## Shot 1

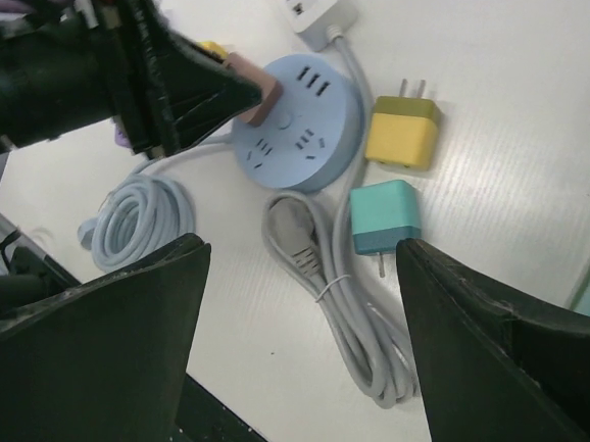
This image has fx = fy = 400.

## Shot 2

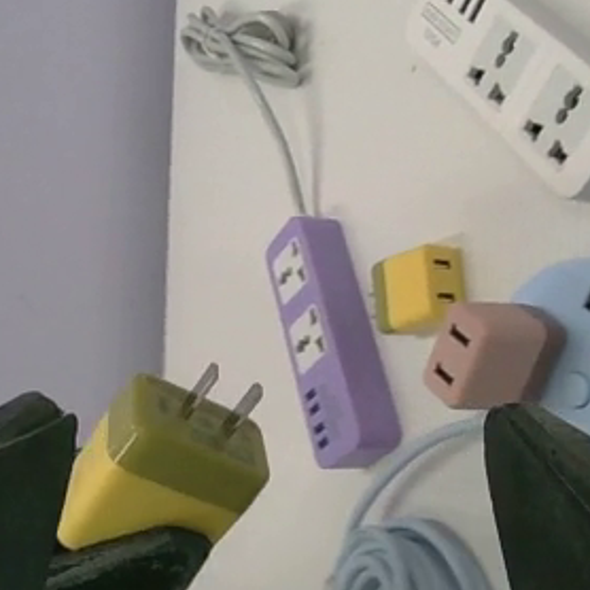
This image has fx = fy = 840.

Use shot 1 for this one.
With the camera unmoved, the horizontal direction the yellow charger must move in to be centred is left.
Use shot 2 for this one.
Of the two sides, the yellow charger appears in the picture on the left.
